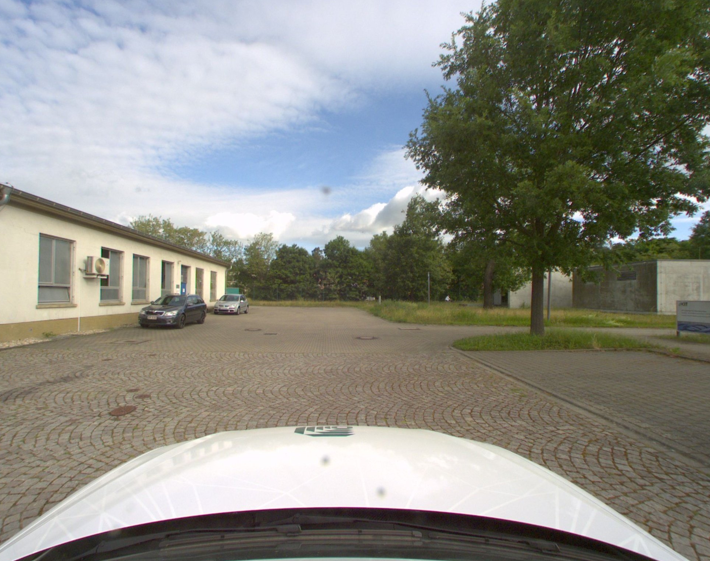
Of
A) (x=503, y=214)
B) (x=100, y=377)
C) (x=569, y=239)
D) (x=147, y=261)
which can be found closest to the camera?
(x=100, y=377)

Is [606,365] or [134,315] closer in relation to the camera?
[606,365]

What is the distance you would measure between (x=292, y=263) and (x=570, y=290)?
3765 cm

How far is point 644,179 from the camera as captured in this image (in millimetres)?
8977

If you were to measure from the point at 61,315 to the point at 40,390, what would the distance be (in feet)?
26.0

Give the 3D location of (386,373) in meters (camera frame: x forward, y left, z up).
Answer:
(6.80, -0.55, -1.74)

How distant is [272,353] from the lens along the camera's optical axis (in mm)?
8722

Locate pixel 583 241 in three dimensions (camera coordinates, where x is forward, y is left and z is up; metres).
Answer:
(12.47, -7.29, 1.23)

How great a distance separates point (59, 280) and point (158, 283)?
6.86 metres

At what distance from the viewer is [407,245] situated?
43.7 metres

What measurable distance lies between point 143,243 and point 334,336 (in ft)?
36.1

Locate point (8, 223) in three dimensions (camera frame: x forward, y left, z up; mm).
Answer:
(9140, 9822, 1602)

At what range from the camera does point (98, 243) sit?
513 inches

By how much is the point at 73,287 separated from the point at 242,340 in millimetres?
6431

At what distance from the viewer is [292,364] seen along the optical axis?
738cm

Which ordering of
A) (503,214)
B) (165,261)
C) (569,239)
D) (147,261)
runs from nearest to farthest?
(503,214) < (569,239) < (147,261) < (165,261)

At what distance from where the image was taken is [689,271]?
90.9 feet

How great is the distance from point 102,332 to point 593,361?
48.6ft

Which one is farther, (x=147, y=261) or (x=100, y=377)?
(x=147, y=261)

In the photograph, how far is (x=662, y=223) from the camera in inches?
485

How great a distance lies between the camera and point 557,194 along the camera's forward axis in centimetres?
837

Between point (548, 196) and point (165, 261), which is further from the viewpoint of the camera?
point (165, 261)

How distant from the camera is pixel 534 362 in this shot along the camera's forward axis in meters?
8.00
